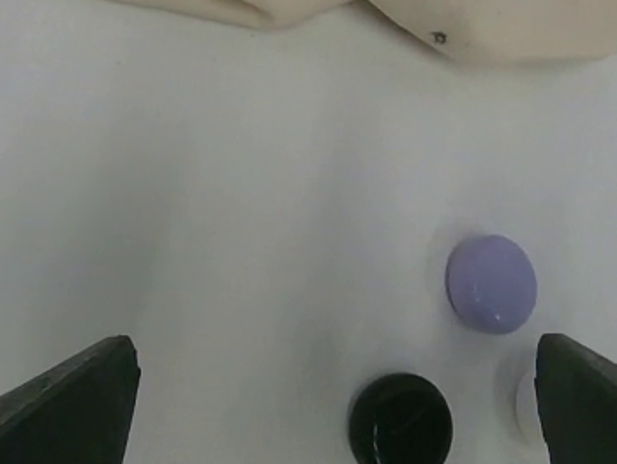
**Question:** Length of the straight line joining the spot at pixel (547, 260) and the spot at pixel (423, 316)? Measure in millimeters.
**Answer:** 92mm

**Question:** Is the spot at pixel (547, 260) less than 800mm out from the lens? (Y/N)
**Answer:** Y

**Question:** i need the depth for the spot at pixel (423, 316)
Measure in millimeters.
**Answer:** 323mm

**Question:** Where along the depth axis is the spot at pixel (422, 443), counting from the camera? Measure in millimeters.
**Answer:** 287mm

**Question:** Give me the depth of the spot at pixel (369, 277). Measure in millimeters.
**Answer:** 313mm

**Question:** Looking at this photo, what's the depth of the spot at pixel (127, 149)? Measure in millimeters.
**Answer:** 273mm

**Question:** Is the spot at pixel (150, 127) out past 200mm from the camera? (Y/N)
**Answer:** Y

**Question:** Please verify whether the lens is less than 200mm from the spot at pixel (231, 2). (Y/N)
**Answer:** N

